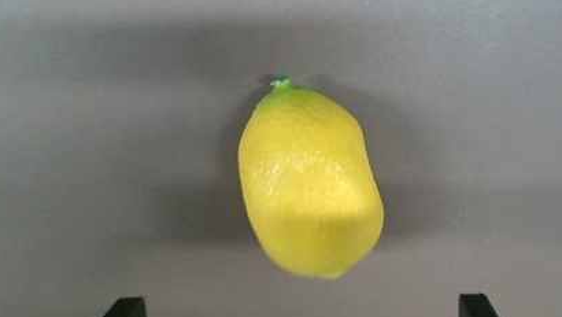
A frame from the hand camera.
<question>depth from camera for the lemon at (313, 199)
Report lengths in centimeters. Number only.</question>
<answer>21.2</answer>
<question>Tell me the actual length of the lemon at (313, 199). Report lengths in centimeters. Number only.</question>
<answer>9.0</answer>
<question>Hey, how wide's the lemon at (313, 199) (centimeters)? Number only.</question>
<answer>5.4</answer>
